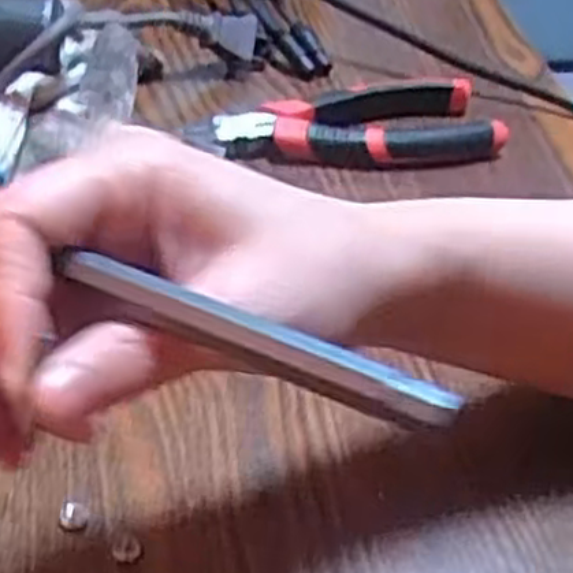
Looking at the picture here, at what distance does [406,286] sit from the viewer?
0.27 m

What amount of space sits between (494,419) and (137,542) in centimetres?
13.2

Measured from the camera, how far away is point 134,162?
23.2cm

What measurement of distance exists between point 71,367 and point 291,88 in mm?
375

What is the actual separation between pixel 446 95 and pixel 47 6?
0.21 meters

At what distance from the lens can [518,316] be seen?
299 mm

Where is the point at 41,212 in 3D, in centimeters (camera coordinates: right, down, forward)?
(-5.4, -1.6, 22.1)

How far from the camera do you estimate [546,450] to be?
0.35 metres

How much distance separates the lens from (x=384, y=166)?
1.620 ft

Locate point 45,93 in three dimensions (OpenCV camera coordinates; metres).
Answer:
(-0.110, -0.088, 0.462)

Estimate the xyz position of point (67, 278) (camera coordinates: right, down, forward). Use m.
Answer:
(-0.049, -0.002, 0.224)

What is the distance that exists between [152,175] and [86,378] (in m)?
0.05

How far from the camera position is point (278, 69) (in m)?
0.57

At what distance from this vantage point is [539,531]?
1.076 ft

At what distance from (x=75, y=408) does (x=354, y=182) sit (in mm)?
304

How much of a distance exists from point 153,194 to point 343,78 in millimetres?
363

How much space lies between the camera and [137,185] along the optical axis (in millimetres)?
231

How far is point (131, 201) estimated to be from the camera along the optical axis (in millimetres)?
231
